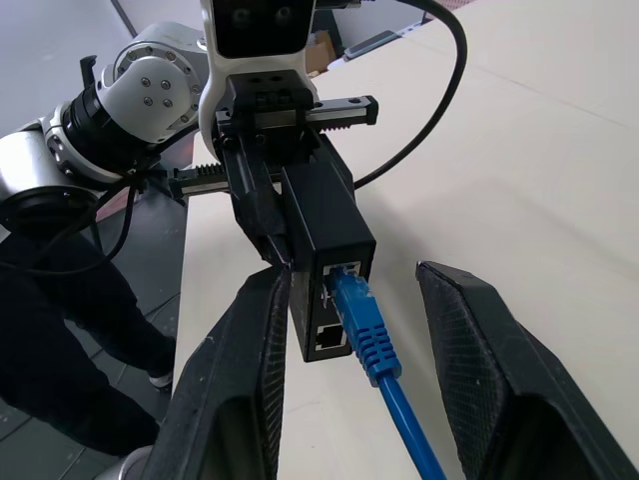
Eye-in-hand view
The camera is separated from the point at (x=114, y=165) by 10.4 in.
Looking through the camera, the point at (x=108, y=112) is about 9.2 in away.
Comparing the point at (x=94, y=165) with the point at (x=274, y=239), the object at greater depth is the point at (x=94, y=165).
